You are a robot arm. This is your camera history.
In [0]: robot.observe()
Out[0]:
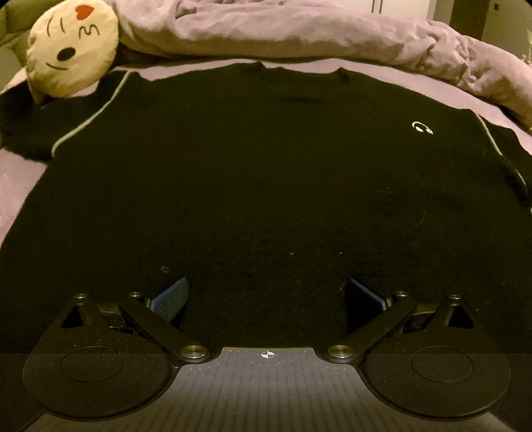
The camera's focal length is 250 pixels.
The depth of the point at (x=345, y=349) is 6.3 centimetres.
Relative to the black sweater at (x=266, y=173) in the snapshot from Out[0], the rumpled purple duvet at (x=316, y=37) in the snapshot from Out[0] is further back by 20.0 centimetres.
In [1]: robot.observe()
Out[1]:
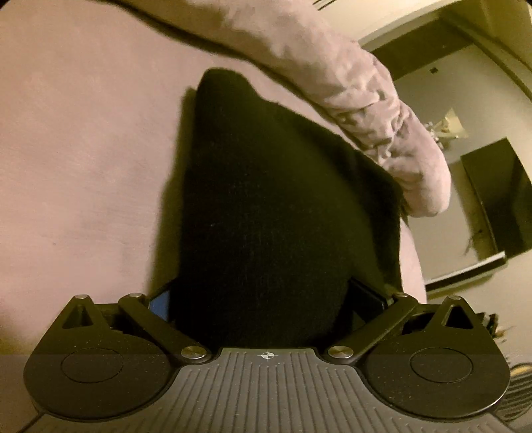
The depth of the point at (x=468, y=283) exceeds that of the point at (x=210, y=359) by 131.6 centimetres.
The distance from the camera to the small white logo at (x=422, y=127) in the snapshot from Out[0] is 25.2 centimetres.
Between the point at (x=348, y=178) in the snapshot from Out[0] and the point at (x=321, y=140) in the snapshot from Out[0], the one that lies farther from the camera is the point at (x=321, y=140) in the snapshot from Out[0].
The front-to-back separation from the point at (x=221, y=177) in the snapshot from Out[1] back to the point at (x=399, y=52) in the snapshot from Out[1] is 233.2 centimetres.
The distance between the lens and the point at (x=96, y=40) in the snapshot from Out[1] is 13.0 centimetres.
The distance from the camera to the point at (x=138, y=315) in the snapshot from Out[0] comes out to 7.7 centimetres.
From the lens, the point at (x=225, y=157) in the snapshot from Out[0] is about 20.5 centimetres away.
